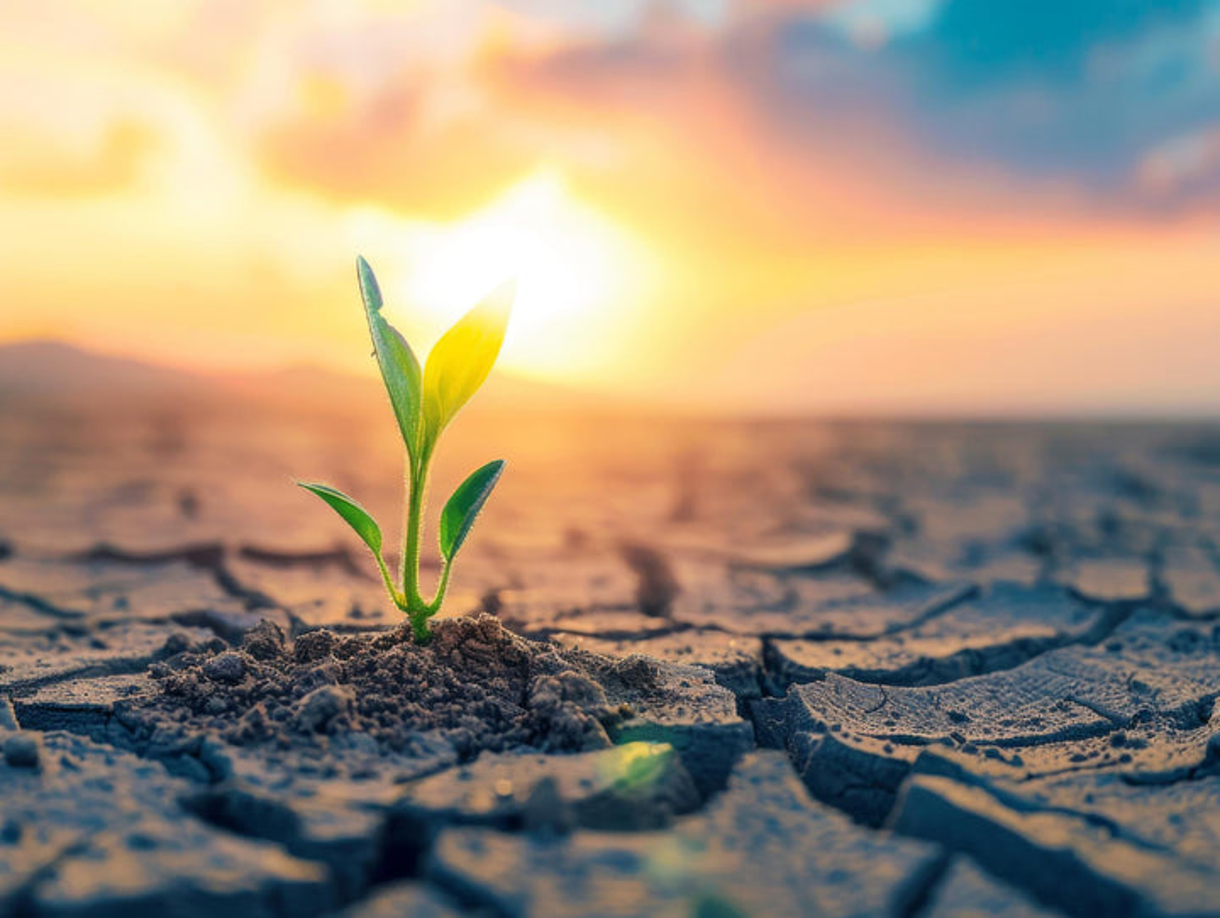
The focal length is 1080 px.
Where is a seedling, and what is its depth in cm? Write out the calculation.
Pixel: (422, 434)
Endpoints: (415, 637), (497, 288)
Size in the image = sqrt((497 - 415)**2 + (637 - 288)**2) = 359 px
Actual size ~ 7.7 cm
Distance = focal length * actual size / size in the image = 1080 * 7.7 / 359 = 23.2 cm
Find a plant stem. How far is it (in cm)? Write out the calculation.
Pixel: (414, 546)
Endpoints: (415, 639), (422, 447)
Size in the image = sqrt((422 - 415)**2 + (639 - 447)**2) = 192 px
Actual size ~ 4.2 cm
Distance = focal length * actual size / size in the image = 1080 * 4.2 / 192 = 23.6 cm
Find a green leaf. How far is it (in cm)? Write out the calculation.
Pixel: (392, 359)
Endpoints: (361, 258), (414, 456)
Size in the image = sqrt((414 - 361)**2 + (456 - 258)**2) = 205 px
Actual size ~ 4.4 cm
Distance = focal length * actual size / size in the image = 1080 * 4.4 / 205 = 23.2 cm
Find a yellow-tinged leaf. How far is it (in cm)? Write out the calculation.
Pixel: (465, 359)
Endpoints: (424, 436), (509, 282)
Size in the image = sqrt((509 - 424)**2 + (436 - 282)**2) = 176 px
Actual size ~ 3.8 cm
Distance = focal length * actual size / size in the image = 1080 * 3.8 / 176 = 23.3 cm
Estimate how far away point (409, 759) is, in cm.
19.9
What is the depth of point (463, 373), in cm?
23.3
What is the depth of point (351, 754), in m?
0.199
